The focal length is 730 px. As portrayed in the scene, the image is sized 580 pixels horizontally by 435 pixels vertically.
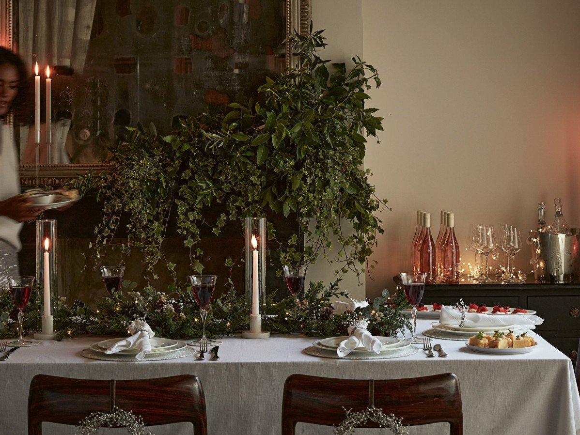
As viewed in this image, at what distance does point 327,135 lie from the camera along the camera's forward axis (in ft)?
9.89

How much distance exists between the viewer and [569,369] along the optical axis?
1.70m

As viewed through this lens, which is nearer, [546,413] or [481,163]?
[546,413]

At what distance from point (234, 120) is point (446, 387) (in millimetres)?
2056

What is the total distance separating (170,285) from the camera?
2.25 m

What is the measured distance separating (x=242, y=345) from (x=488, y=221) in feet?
6.87

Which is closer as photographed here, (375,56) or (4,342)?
(4,342)

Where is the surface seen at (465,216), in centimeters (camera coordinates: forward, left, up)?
(365, -87, 0)

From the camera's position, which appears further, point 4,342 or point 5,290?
point 5,290

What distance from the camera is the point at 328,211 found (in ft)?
10.3

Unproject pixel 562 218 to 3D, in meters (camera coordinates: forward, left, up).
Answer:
(3.52, -1.31, 0.00)

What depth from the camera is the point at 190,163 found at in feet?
10.1

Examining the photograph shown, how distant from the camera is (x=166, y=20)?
10.9ft

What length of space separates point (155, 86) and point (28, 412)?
223 cm

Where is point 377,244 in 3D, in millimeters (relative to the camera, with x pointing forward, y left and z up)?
(3614, -434, -136)

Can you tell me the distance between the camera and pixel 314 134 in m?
2.97

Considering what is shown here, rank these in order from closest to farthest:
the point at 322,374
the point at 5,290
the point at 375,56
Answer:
the point at 322,374
the point at 5,290
the point at 375,56

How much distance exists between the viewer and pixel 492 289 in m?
3.21

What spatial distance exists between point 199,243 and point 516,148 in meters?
1.64

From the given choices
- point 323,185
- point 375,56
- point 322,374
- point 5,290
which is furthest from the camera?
point 375,56

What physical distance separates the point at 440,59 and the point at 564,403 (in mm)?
2287

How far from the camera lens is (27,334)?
207 cm

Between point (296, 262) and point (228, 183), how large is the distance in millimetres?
455
